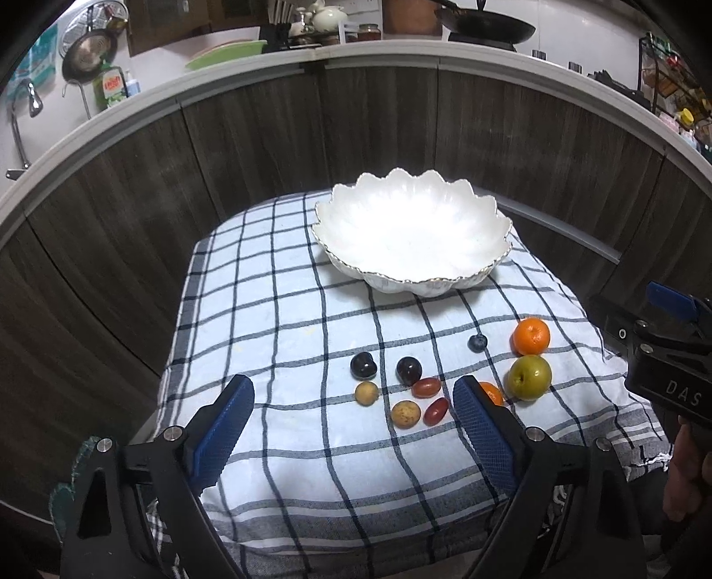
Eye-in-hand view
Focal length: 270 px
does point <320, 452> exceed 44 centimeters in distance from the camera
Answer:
no
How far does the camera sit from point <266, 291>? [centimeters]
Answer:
37.0 centimeters
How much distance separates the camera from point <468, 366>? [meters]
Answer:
0.274 meters
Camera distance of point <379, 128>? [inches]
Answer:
26.2 inches
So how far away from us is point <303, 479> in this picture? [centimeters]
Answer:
20.9 centimeters
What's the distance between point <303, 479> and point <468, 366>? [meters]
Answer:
0.205 meters
